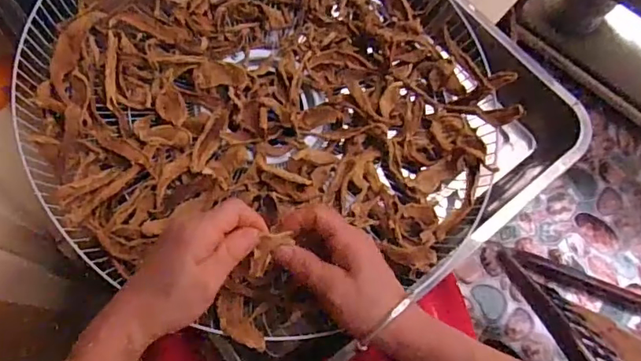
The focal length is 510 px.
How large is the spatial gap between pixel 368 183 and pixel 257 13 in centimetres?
20.8

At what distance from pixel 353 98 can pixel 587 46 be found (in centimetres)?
86.5

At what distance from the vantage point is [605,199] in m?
1.02

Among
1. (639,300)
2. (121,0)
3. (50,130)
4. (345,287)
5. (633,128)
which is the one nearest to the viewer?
(345,287)

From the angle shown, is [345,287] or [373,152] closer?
[345,287]

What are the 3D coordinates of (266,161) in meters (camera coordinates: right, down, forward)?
(-0.052, -0.017, 0.464)

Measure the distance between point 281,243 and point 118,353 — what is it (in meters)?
0.13

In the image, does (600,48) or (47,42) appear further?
(600,48)

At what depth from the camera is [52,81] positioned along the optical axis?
0.41 meters

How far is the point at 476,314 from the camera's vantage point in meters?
0.91

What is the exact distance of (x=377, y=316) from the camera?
352 mm

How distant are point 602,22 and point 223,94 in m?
0.94

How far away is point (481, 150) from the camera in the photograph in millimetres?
491

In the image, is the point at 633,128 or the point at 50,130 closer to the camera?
the point at 50,130

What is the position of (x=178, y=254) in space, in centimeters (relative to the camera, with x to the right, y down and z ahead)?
(-9.2, 4.7, 31.7)

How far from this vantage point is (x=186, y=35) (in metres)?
0.49

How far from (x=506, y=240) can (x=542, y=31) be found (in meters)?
0.47

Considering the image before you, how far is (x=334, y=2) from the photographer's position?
1.758ft

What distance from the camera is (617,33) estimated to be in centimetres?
107.8

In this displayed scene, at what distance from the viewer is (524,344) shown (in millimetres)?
915

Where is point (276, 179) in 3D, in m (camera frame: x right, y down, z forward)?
(-0.042, -0.001, 0.457)

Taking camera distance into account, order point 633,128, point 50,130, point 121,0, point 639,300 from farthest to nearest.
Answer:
point 633,128 → point 639,300 → point 121,0 → point 50,130

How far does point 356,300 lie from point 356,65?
262 millimetres
